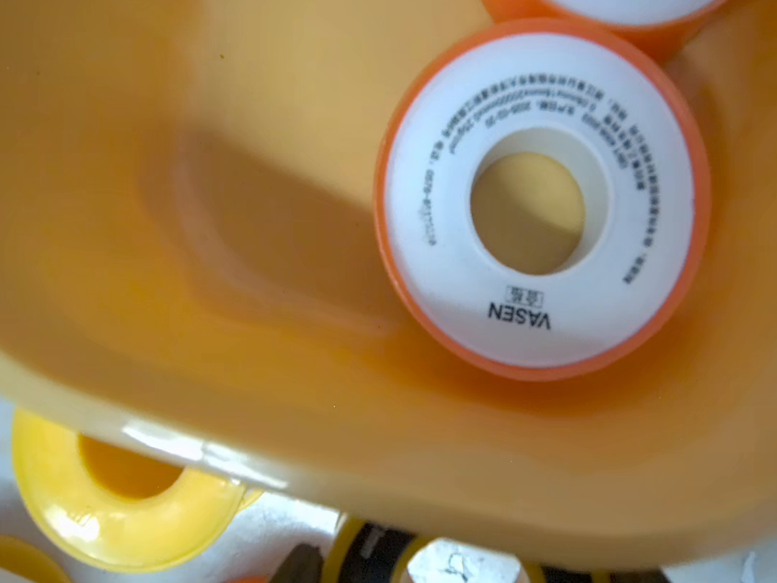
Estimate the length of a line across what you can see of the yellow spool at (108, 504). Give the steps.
Real size ≈ 4.9 cm
Opposite edges: (15, 473), (214, 540)
Size in pixels = √((214 − 15)² + (540 − 473)²) = 210 px
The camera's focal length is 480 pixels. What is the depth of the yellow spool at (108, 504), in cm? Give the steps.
Depth = focal length × real size ÷ size in pixels = 480 × 4.9 ÷ 210 = 11.2 cm
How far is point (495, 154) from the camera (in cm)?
11.8
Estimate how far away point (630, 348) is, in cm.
10.7
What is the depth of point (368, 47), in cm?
13.2
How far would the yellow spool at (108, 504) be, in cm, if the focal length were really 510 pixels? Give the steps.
Depth = focal length × real size ÷ size in pixels = 510 × 4.9 ÷ 210 = 11.9 cm
